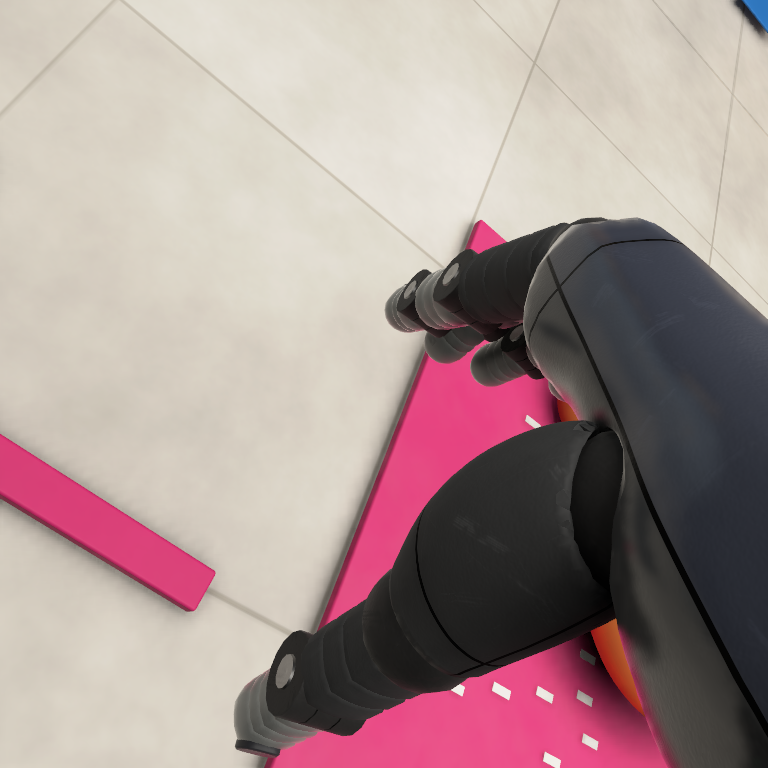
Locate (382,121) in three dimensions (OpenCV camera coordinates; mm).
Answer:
(-1, -210, 585)

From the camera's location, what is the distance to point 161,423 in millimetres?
412

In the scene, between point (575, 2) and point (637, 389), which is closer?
point (637, 389)

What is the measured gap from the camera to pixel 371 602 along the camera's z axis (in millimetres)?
129

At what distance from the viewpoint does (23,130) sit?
16.27 inches

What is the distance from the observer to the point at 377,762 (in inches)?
16.42

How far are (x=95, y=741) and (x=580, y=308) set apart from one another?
34.2 centimetres

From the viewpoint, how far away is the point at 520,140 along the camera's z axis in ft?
2.249

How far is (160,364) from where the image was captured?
0.421m

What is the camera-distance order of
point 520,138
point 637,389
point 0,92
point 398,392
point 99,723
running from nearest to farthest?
1. point 637,389
2. point 99,723
3. point 0,92
4. point 398,392
5. point 520,138

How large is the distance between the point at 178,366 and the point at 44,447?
0.285 ft

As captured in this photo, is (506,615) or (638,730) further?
(638,730)

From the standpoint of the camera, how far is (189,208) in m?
0.461

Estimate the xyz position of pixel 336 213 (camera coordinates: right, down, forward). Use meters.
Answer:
(-0.034, -0.124, 0.530)

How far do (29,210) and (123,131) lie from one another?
8.3 cm

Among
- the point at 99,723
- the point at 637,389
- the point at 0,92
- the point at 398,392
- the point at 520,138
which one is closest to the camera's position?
the point at 637,389

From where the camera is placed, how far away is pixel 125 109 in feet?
1.490

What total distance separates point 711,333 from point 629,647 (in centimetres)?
4.3

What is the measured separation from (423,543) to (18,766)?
31.4cm

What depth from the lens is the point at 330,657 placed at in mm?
135

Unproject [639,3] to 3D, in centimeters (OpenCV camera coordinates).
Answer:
(31.9, -47.4, 91.2)

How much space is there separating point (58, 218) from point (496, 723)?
0.408 meters
